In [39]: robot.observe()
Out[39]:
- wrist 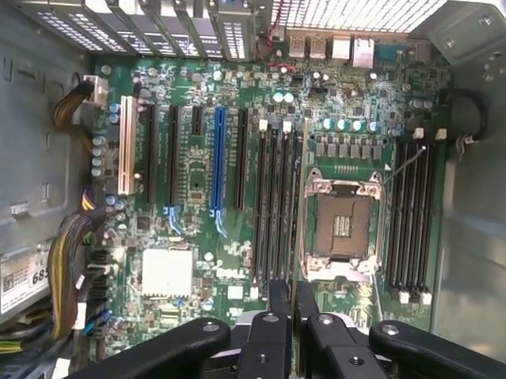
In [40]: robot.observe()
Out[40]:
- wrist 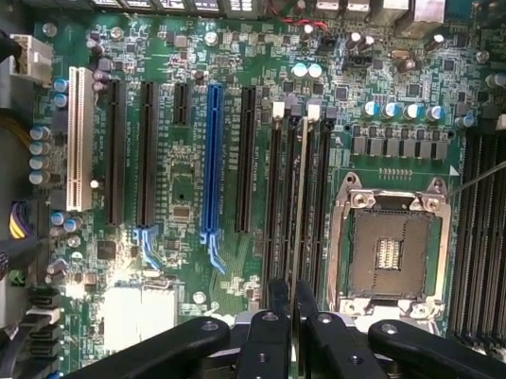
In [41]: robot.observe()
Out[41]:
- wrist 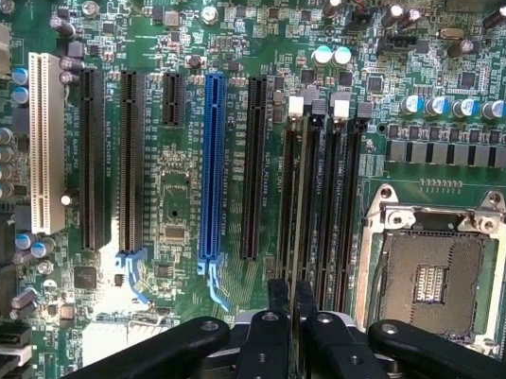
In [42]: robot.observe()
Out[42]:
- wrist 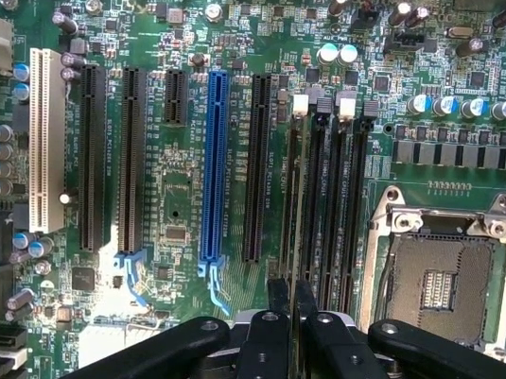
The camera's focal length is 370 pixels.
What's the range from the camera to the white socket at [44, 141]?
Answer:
about 17.0 cm
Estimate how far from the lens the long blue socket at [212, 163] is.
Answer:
about 17.9 cm
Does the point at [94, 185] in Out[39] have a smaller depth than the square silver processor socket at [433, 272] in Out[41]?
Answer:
no
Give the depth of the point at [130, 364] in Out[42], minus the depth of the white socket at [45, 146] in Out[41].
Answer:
-9.2 cm
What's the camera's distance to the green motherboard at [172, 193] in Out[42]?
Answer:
about 18.6 cm
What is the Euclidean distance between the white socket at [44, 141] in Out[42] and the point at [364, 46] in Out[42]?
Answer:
about 15.6 cm
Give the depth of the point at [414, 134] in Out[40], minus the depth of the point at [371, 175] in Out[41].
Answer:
4.5 cm
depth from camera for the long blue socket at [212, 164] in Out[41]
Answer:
about 18.1 cm
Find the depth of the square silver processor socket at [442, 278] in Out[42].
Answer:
about 18.5 cm
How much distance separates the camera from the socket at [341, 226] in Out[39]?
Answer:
about 34.0 cm
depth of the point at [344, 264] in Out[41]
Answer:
about 19.1 cm
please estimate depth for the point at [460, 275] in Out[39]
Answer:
about 30.9 cm
